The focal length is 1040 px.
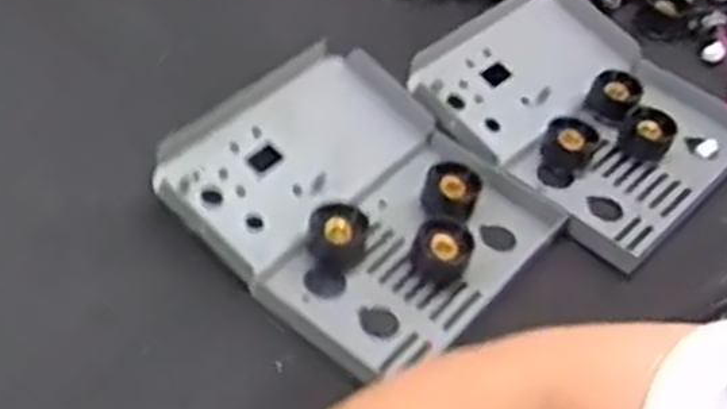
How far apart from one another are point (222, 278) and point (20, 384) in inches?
4.30

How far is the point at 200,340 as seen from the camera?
0.486 m

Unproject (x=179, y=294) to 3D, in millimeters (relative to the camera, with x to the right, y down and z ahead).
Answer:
(-90, 44, 504)

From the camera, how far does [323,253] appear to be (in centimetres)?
52.3

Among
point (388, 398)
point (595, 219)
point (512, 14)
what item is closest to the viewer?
point (388, 398)

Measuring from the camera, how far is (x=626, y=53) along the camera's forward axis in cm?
69.7

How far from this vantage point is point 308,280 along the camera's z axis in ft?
1.713

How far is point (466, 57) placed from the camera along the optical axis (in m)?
0.640

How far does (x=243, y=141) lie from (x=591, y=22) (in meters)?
0.279

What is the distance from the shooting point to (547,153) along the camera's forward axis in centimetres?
61.3

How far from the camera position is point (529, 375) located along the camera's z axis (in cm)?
36.1

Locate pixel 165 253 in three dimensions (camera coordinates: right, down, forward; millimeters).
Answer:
(-100, 25, 521)

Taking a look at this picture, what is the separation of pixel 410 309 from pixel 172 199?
0.131m

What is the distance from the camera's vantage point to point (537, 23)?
684 mm

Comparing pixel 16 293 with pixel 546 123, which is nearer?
pixel 16 293

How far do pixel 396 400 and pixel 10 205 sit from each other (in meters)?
0.262

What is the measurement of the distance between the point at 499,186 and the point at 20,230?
261mm

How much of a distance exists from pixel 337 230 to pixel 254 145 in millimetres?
69

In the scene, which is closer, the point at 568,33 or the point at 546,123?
the point at 546,123

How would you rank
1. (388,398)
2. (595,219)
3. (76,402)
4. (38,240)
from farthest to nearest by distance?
(595,219)
(38,240)
(76,402)
(388,398)

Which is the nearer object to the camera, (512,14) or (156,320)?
(156,320)

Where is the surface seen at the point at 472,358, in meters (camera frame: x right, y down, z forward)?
(0.038, 0.054, 0.371)

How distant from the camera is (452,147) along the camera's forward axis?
59.8 centimetres
